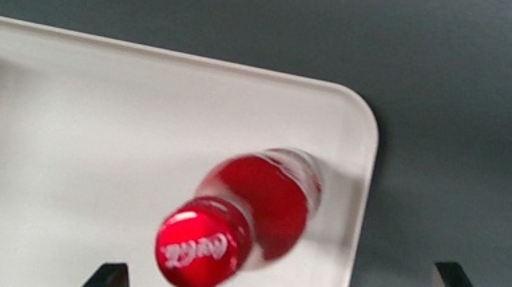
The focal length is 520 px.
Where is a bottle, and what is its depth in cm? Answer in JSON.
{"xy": [246, 214], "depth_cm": 16.6}
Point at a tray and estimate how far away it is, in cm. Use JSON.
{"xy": [75, 138], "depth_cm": 35.4}
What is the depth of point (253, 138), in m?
0.34
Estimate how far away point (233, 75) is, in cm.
34.8
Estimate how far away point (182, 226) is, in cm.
15.2
